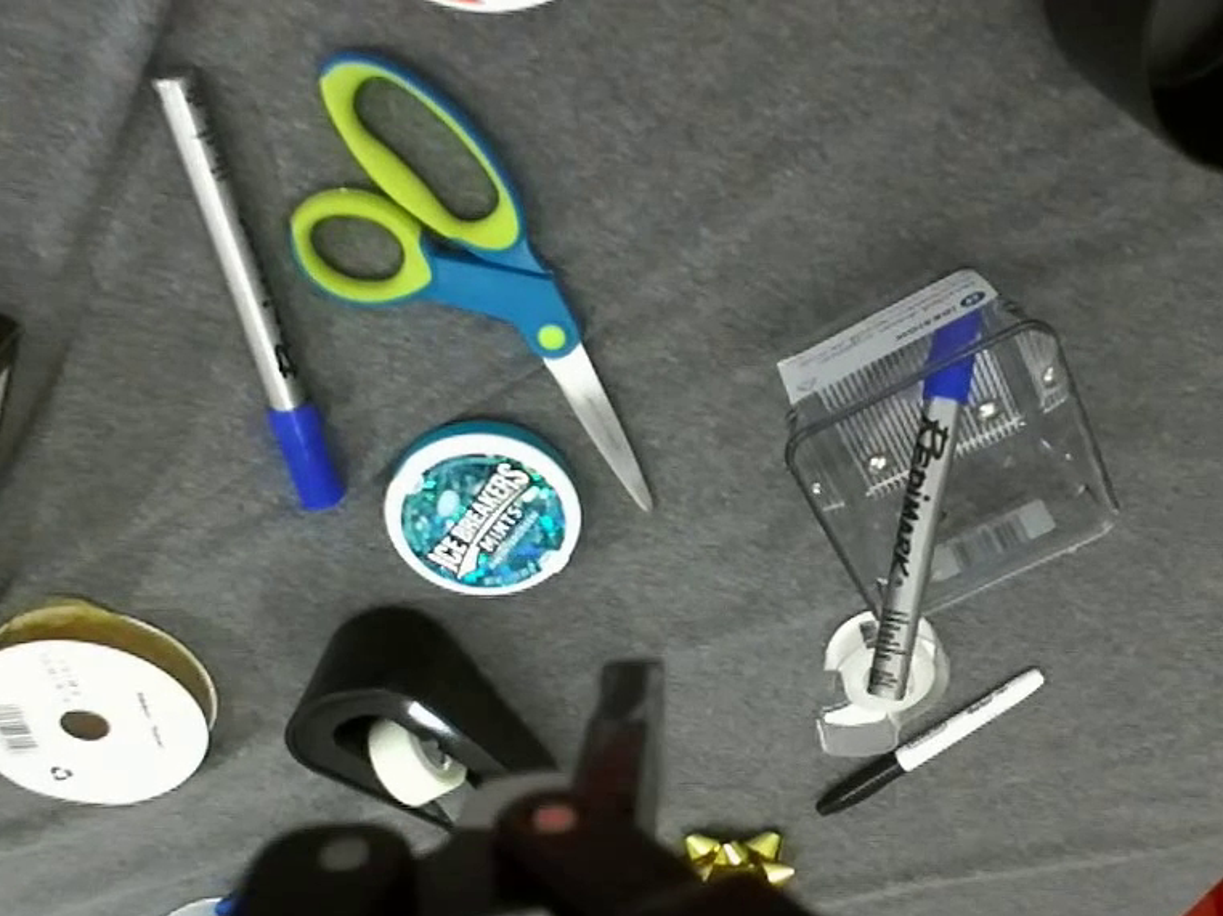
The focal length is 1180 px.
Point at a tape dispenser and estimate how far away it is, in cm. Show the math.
Position in the image: (385, 690)
Edges: (329, 644), (461, 803)
Size in the image = √((461 - 329)² + (803 - 644)²) = 207 px
Physical size ≈ 9.1 cm
Depth = focal length × physical size / size in the image = 1180 × 9.1 / 207 = 51.9 cm
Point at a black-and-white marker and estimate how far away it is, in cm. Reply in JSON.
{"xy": [941, 740], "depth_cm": 60.8}
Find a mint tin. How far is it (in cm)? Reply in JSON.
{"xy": [482, 512], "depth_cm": 47.9}
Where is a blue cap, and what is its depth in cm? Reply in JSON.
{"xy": [950, 363], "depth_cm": 43.8}
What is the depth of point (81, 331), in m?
0.430
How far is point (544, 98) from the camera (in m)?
0.403
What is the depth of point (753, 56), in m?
0.404
